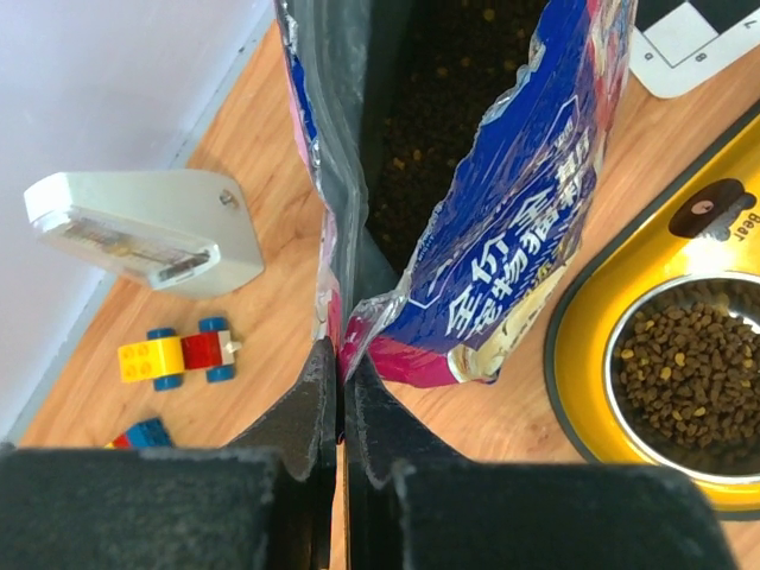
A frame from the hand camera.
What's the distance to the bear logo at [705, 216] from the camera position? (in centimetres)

Looks like 34.6 centimetres.

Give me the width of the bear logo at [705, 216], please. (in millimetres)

Around 48 millimetres, I'd say.

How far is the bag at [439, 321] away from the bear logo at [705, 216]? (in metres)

Estimated: 0.292 metres.

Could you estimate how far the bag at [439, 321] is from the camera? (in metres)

Approximately 0.160 metres.

